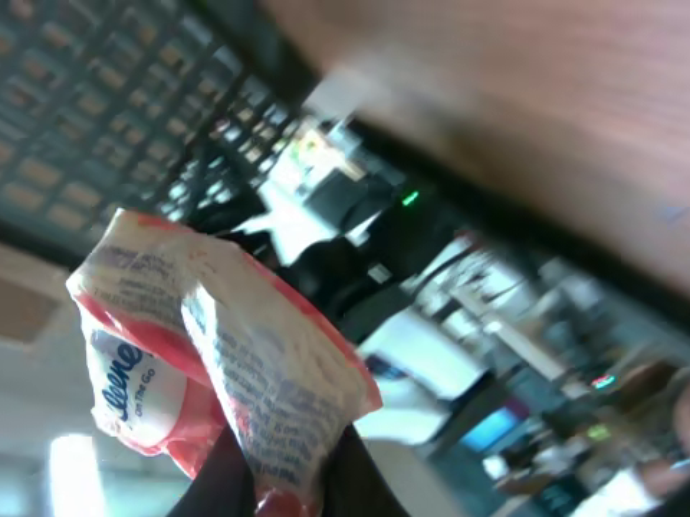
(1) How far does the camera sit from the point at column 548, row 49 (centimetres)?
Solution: 16.4cm
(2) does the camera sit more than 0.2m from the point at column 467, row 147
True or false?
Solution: true
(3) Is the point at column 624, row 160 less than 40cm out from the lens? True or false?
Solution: true
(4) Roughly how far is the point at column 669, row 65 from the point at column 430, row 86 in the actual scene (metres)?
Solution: 0.162m
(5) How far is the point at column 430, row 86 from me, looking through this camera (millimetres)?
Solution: 282mm
